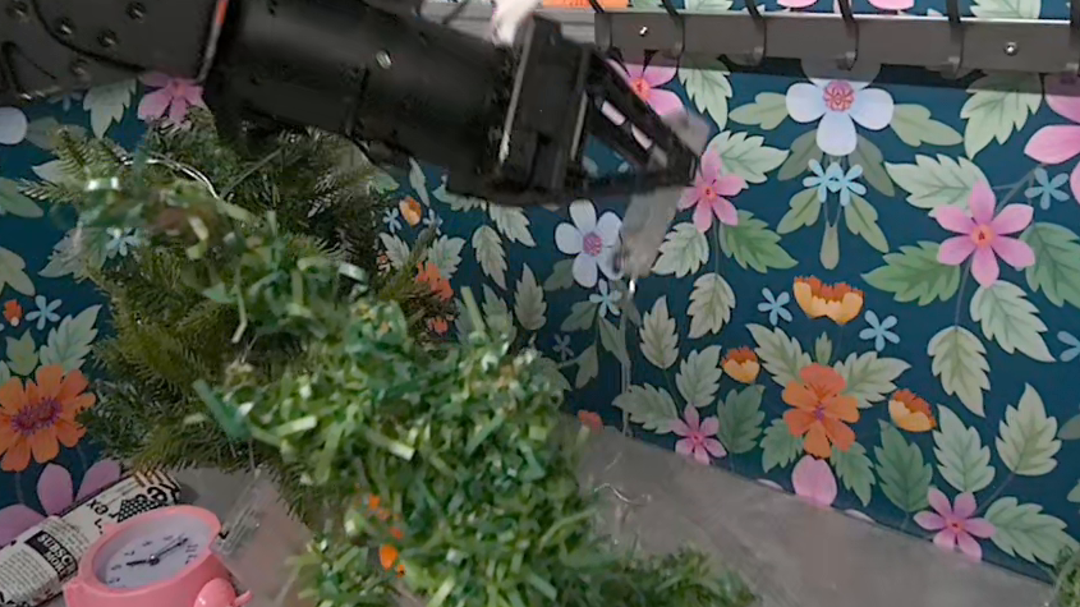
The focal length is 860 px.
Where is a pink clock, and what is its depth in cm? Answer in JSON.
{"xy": [152, 580], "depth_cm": 68.3}
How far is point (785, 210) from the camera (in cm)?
75.3
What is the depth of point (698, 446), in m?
0.877
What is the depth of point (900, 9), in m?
0.652
